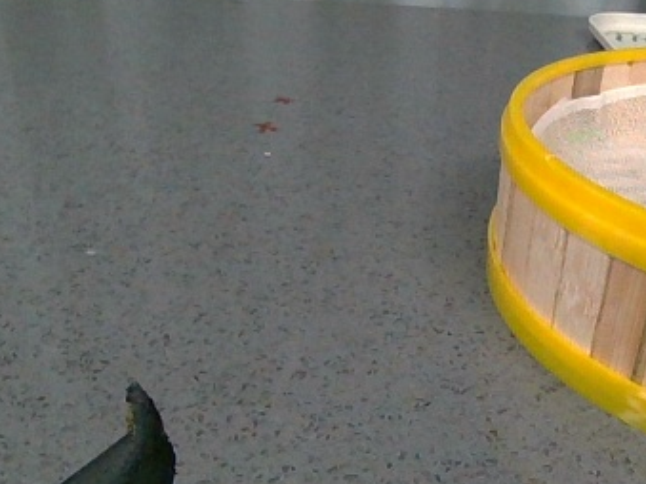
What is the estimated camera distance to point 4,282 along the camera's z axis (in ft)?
0.972

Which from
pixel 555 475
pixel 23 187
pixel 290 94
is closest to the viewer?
pixel 555 475

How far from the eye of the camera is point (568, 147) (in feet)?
1.042

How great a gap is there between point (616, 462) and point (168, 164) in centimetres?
26.5

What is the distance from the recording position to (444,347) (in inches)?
9.99

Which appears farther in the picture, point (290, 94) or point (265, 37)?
point (265, 37)

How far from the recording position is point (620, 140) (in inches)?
13.23

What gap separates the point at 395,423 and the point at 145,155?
9.25 inches

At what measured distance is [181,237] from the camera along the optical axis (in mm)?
325

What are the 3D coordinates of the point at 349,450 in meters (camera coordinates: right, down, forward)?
(0.008, 0.059, 0.212)

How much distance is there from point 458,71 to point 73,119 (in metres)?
0.260

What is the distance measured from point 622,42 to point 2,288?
0.516 metres

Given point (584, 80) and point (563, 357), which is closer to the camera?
point (563, 357)

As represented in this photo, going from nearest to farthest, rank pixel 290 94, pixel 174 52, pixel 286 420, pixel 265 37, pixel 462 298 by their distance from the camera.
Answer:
pixel 286 420
pixel 462 298
pixel 290 94
pixel 174 52
pixel 265 37

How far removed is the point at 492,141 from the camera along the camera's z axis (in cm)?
42.2

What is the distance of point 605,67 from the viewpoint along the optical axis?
332mm

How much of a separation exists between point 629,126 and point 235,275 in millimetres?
192

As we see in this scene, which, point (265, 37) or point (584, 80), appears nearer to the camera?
point (584, 80)

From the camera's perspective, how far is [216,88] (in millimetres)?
501

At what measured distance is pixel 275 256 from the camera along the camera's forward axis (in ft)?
1.020

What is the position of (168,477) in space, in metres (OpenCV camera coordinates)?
(-0.020, 0.030, 0.099)

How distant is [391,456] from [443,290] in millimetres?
90

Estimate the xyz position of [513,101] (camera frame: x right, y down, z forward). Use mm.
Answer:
(70, -51, 276)
